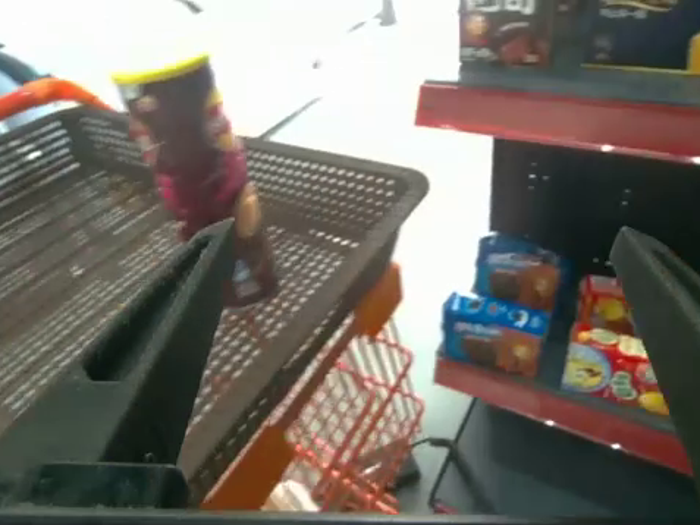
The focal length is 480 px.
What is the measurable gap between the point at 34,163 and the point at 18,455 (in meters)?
0.669

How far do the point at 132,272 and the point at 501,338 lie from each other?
44.2 cm

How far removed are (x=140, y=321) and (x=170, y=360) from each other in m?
0.011

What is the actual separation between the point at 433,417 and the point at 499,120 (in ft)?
2.981

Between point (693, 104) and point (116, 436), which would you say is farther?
point (693, 104)

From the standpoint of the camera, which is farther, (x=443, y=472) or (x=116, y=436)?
(x=443, y=472)

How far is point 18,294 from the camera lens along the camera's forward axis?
18.84 inches

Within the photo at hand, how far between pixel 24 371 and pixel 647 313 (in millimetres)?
459

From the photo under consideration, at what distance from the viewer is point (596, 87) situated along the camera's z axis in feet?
1.291

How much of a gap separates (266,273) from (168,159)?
0.128 metres

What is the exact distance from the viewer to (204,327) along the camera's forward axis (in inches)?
4.25

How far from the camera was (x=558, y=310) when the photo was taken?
0.695 m

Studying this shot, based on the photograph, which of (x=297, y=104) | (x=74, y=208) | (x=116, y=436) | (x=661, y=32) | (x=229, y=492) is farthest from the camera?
(x=297, y=104)

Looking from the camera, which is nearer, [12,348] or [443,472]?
[12,348]

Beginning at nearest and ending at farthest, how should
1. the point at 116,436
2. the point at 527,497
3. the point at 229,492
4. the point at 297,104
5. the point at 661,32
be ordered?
the point at 116,436
the point at 229,492
the point at 661,32
the point at 527,497
the point at 297,104

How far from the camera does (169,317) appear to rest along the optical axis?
0.305 feet

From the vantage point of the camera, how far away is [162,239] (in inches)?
20.08

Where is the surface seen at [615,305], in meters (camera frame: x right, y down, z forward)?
(0.359, 0.058, 0.621)

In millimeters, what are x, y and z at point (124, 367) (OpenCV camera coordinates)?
(-40, 18, 87)

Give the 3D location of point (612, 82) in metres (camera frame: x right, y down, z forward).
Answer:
(0.226, -0.155, 0.397)

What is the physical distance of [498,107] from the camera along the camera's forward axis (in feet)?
1.361

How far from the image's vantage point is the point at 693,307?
3.57 inches

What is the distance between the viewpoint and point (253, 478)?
322mm
